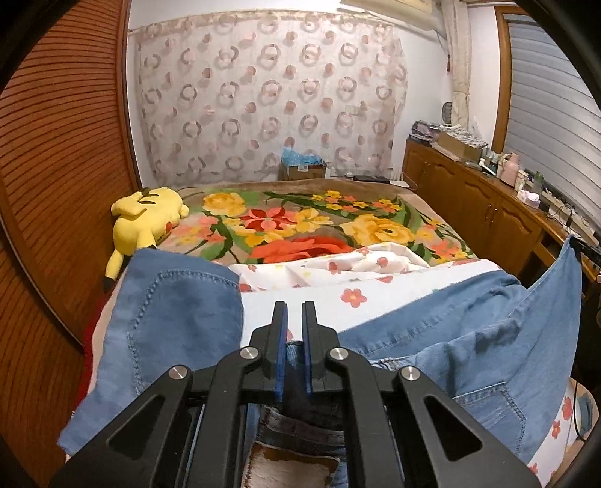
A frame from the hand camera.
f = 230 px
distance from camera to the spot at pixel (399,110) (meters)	1.53
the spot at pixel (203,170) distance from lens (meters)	1.66
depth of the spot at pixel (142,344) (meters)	0.17
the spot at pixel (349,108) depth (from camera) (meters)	1.52
